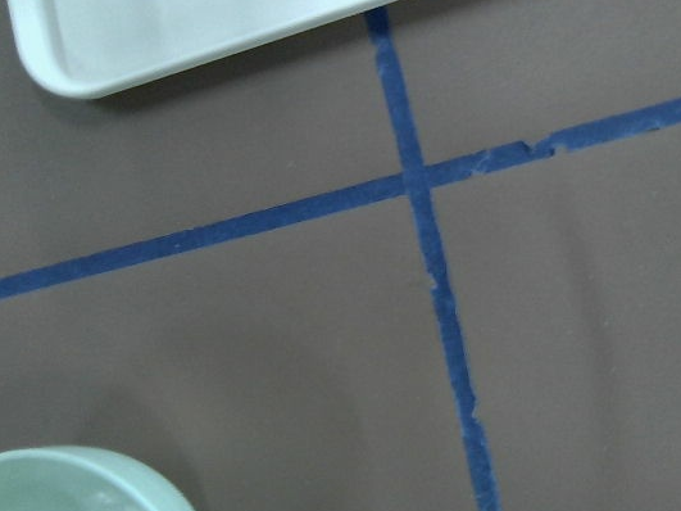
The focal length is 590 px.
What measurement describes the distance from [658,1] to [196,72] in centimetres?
20.3

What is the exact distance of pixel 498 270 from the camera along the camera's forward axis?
252 millimetres

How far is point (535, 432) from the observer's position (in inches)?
9.72

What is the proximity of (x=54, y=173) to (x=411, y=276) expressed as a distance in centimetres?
18.1

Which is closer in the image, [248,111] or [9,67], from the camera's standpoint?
[248,111]

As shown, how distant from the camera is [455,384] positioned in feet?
0.834

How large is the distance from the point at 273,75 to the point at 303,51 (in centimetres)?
1.7

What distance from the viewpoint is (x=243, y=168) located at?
277 millimetres

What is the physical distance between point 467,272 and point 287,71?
122mm

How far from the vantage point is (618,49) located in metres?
0.244

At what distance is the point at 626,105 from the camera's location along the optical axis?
0.796ft

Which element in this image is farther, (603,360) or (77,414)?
(77,414)

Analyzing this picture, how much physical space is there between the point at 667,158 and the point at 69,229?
0.273m

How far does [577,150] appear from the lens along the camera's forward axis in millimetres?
246

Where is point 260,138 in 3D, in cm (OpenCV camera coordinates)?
(-3.6, -5.4, 27.5)

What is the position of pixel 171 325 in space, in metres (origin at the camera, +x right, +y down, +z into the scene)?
(-0.079, 0.033, 0.282)

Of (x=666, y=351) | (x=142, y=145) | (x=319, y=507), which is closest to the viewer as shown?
(x=666, y=351)

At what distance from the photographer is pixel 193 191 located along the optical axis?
0.282 meters

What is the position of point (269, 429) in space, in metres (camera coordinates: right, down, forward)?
(-0.032, 0.079, 0.271)

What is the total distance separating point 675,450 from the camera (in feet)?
0.773

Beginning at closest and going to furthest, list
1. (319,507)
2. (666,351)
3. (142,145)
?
(666,351), (319,507), (142,145)

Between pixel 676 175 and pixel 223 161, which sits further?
pixel 223 161

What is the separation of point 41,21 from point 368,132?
0.549 ft
